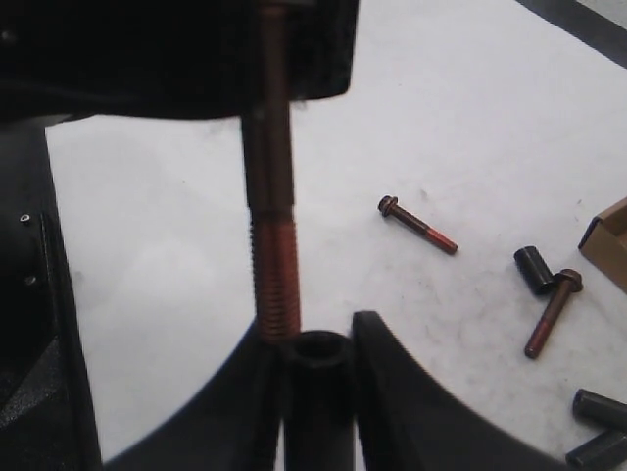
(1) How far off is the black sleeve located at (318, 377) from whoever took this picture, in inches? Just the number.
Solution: 4.2
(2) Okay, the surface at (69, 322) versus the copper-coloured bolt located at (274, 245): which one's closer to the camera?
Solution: copper-coloured bolt located at (274, 245)
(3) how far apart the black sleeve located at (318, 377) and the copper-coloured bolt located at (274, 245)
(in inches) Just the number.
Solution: 1.2
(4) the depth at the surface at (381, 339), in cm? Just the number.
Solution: 10.0
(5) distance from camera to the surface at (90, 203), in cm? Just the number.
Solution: 45.6
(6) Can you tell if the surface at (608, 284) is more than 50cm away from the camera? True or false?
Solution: False.
